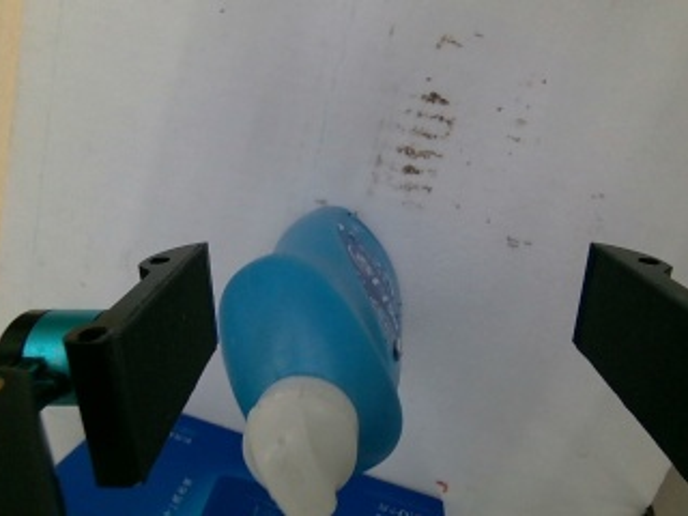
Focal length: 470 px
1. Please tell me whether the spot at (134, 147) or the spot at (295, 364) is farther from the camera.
The spot at (134, 147).
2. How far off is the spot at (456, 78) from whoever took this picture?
282 mm.
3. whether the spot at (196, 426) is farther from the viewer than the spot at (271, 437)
Yes.
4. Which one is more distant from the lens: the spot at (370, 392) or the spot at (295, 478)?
The spot at (370, 392).
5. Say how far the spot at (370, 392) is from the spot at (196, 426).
242 mm.
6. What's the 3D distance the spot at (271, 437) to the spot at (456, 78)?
239 mm.
